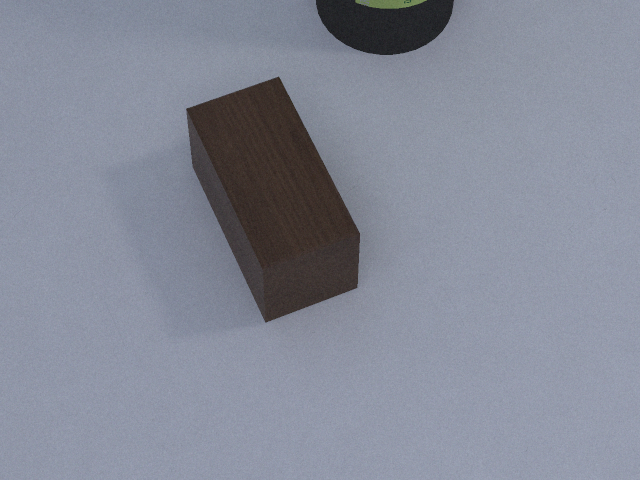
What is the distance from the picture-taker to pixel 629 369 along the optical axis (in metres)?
0.81

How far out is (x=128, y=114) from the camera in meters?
0.89

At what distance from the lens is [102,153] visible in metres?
0.87

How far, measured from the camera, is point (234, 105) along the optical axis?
822 millimetres

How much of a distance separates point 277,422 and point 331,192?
112mm

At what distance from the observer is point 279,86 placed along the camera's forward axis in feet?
2.71

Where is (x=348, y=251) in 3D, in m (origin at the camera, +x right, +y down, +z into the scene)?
(0.014, 0.005, 0.796)

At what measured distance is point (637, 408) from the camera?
801mm

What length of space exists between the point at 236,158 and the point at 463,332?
0.14m

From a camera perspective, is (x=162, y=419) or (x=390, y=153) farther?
(x=390, y=153)

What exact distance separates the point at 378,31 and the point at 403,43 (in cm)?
1.8

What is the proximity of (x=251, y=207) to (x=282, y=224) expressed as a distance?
0.69 inches

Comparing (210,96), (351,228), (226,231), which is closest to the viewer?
(351,228)

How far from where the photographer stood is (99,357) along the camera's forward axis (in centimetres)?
81.3

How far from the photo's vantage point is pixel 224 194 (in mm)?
803

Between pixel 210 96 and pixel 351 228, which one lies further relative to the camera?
pixel 210 96

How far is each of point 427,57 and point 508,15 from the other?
0.176 ft

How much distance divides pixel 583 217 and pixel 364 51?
152 mm

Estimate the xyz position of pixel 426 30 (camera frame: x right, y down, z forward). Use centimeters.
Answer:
(5.7, -11.2, 89.8)

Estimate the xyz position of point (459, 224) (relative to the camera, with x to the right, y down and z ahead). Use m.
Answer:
(0.071, -0.008, 0.852)

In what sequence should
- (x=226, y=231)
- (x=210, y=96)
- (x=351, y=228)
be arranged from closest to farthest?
(x=351, y=228) → (x=226, y=231) → (x=210, y=96)

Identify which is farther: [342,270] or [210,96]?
[210,96]

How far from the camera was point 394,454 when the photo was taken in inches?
31.02
